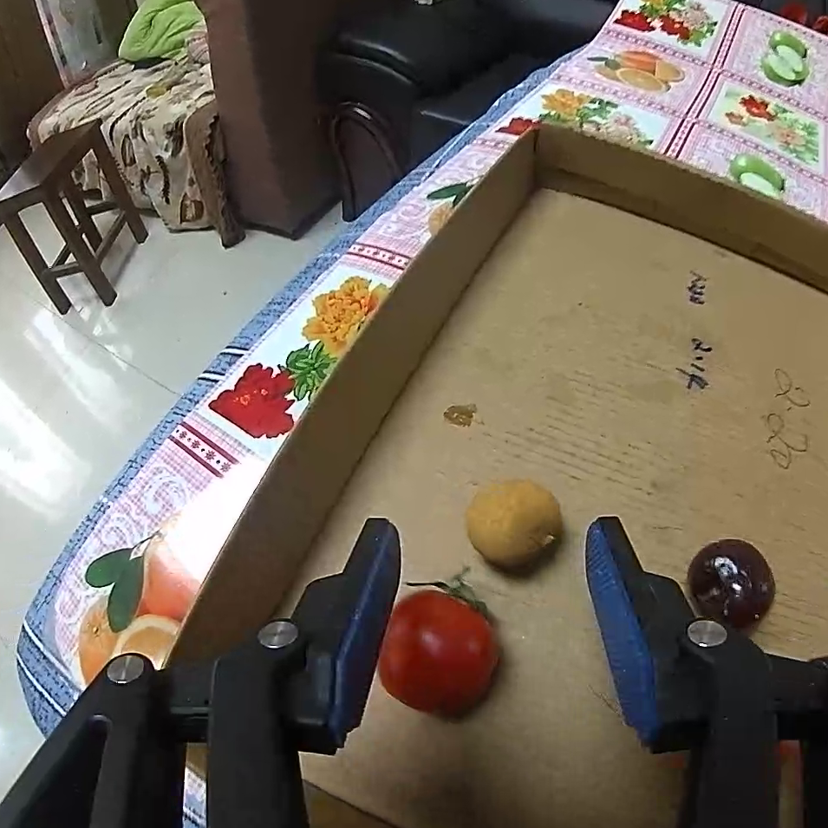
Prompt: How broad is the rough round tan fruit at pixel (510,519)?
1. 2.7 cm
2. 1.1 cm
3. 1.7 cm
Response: 1. 2.7 cm

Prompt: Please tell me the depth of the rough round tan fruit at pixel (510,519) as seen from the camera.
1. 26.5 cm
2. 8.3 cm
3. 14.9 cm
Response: 3. 14.9 cm

